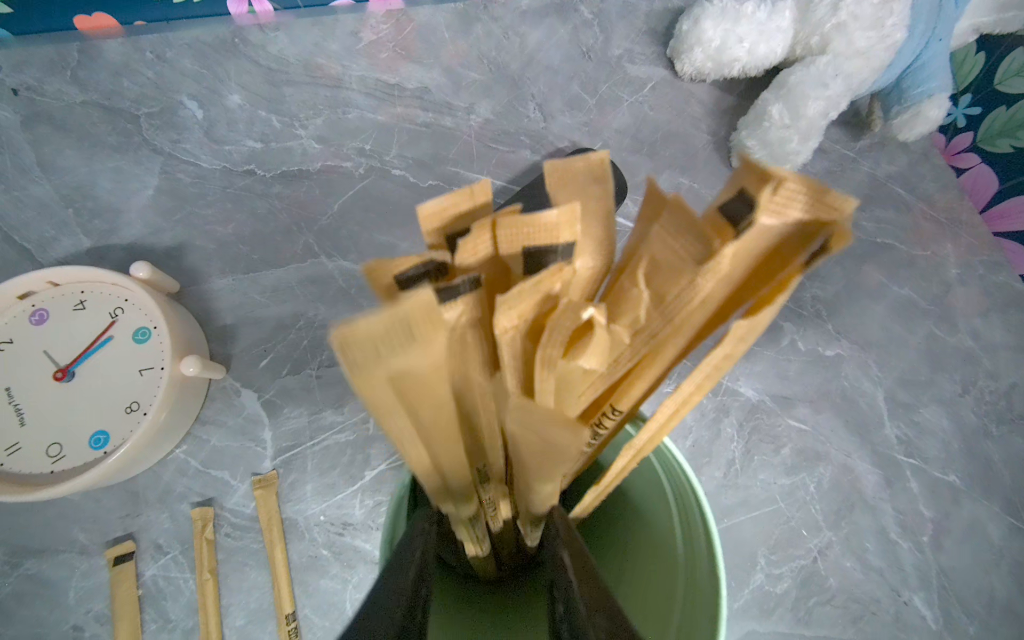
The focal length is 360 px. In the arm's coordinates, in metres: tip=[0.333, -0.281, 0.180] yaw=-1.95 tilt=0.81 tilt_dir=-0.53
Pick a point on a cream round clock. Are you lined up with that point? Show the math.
Cream round clock: at (108, 372)
Where the gripper would land if lowered straight down: (460, 479)
Gap right in the picture ~ -0.211 m
Gap up in the picture ~ 0.060 m
Picture right, in the arm's axes = (cos(yaw), sin(yaw)) = (cos(-1.95), sin(-1.95)) = (-0.370, -0.929)
Picture up, in the arm's axes = (-sin(yaw), cos(yaw)) = (0.929, -0.370)
Move = gap right * picture right + gap up * picture up = -0.211 * (-0.370, -0.929) + 0.060 * (0.929, -0.370) = (0.134, 0.174) m
Goal = tip + move = (0.333, -0.281) + (0.134, 0.174) = (0.467, -0.107) m
Length of the move = sqrt(0.134**2 + 0.174**2) = 0.220 m
Lined up (within 0.02 m)? 0.220 >= 0.02, so no
